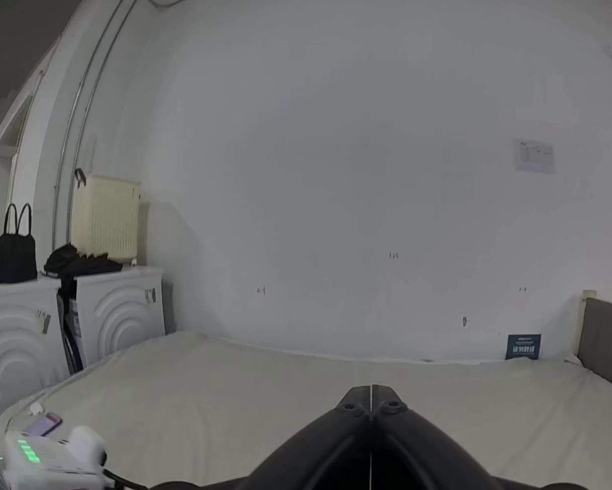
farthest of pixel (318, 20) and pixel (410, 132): pixel (318, 20)
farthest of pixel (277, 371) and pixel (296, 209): pixel (296, 209)
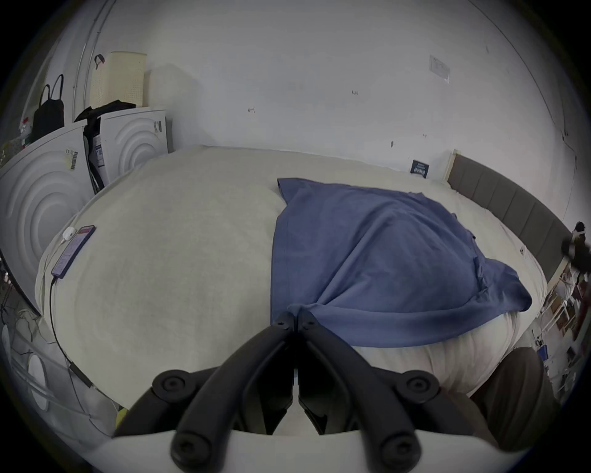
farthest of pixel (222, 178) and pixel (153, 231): pixel (222, 178)
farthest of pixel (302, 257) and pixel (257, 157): pixel (257, 157)
